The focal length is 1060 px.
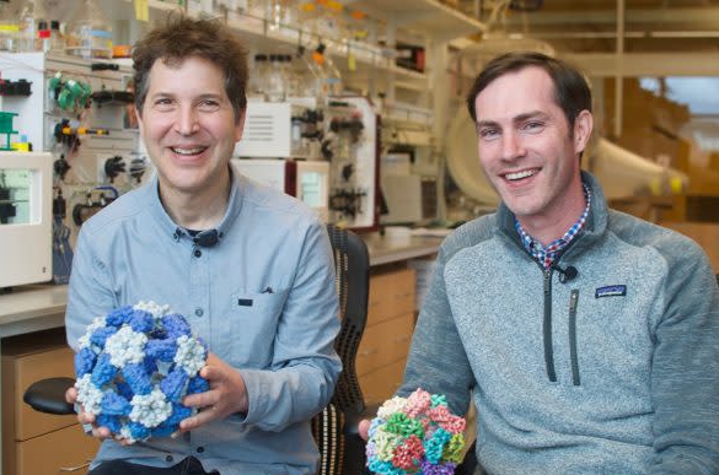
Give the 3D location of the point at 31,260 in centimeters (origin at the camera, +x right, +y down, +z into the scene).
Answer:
(-85, 6, 275)

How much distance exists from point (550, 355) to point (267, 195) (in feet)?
2.27

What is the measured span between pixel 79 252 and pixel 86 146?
3.81 ft

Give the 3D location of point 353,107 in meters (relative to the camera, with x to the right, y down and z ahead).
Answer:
(-0.03, -0.60, 4.88)

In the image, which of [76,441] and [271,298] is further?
[76,441]

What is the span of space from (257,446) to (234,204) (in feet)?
1.51

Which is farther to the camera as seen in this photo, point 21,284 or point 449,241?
point 21,284

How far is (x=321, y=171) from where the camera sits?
4.35 meters

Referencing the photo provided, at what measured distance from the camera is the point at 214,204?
2061 mm

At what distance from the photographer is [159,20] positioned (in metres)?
3.84

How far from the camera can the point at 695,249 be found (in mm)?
1736

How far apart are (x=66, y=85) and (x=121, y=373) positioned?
1.57m

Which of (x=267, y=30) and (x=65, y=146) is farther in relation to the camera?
(x=267, y=30)

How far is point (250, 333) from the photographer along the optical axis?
1993 millimetres

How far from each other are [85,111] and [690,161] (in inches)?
290

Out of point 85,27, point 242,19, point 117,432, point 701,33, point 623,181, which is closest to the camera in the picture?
point 117,432

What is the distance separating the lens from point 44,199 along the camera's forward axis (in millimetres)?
2781

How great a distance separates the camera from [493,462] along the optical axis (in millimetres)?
1785

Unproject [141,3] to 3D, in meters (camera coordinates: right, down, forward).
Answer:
(-0.71, -0.77, 3.46)

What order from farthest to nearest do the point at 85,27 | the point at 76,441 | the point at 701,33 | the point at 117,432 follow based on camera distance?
the point at 701,33 > the point at 85,27 > the point at 76,441 > the point at 117,432

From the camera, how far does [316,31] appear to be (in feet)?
16.6

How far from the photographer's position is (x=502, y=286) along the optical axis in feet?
5.96

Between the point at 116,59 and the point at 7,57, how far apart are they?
0.44m
